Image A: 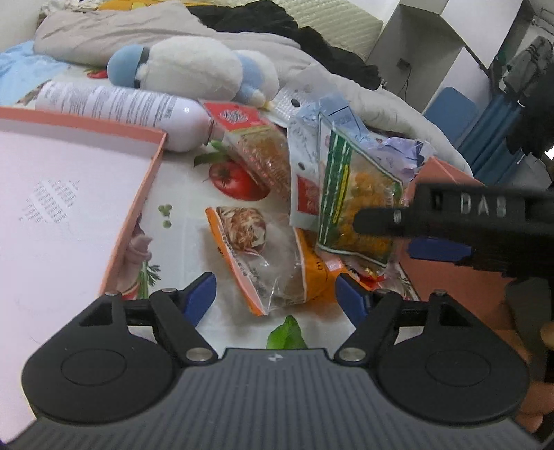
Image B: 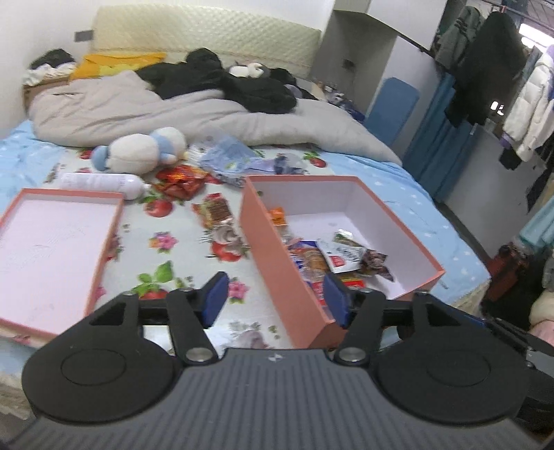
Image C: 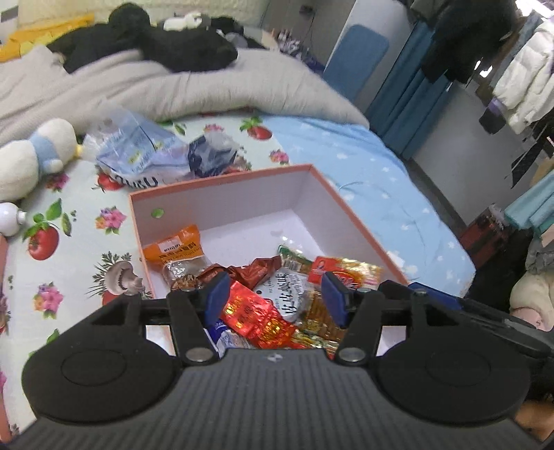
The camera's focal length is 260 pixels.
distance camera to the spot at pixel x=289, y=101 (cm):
74.3
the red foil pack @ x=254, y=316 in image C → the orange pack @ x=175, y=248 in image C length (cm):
15.6
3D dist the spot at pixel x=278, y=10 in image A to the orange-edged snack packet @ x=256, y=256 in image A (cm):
104.2
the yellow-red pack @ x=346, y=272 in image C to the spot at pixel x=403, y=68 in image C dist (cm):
229.3
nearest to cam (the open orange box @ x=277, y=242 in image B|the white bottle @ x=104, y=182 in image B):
open orange box
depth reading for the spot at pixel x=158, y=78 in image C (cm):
56.7
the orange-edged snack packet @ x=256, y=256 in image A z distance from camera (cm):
16.3
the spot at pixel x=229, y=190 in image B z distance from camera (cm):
66.2
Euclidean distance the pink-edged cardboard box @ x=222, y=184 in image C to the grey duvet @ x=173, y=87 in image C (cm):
39.7
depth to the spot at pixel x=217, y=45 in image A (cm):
27.1
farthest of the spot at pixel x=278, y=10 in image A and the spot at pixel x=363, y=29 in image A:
spot at pixel x=363, y=29 in image A
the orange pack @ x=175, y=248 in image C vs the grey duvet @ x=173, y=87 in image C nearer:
orange pack
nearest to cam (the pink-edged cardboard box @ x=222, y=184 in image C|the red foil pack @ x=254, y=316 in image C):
red foil pack
